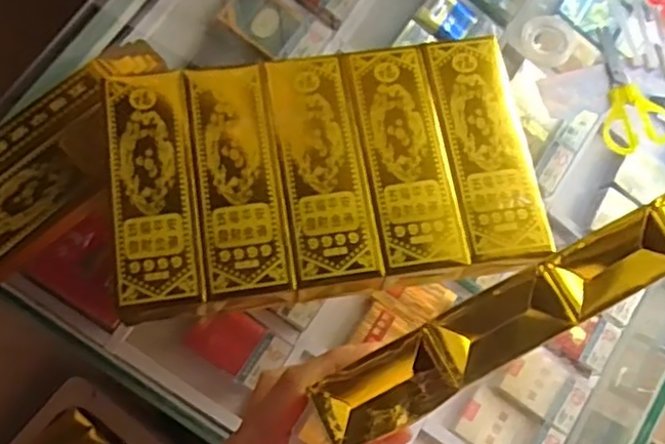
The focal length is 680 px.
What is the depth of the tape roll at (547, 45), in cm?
60.3
